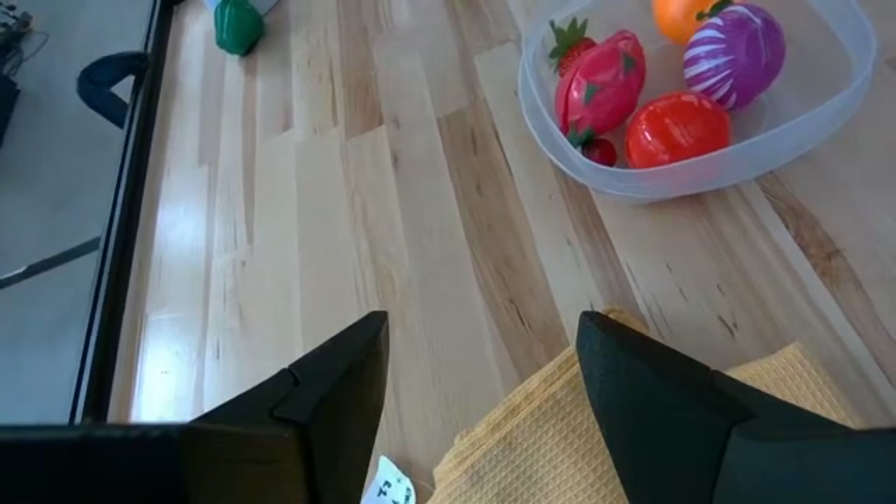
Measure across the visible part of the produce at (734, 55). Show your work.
Physical size ≈ 4.9 cm
Endpoints: (704, 25), (766, 87)
Size in the image = √((766 − 704)² + (87 − 25)²) = 88 px
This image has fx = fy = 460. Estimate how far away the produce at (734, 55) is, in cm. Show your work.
Distance = focal length × physical size / size in the image = 460 × 4.9 / 88 = 25.6 cm
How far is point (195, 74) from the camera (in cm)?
54.0
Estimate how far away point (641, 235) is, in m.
0.278
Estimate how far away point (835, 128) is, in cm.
24.8
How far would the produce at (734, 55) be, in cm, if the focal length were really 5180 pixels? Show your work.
Distance = focal length × physical size / size in the image = 5180 × 4.9 / 88 = 288.4 cm
